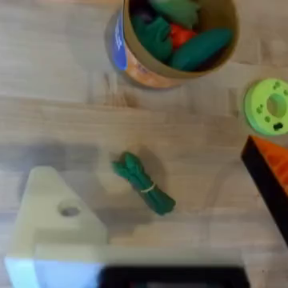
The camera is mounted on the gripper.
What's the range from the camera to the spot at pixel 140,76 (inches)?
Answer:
Around 13.7 inches.
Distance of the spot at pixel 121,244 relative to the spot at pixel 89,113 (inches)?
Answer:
Around 6.7 inches.
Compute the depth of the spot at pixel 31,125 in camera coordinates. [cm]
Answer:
Around 32.9 centimeters.
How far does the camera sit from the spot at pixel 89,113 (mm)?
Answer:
Around 360 millimeters.
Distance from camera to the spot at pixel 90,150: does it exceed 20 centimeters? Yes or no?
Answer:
Yes.
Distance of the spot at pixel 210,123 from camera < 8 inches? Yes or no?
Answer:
No.
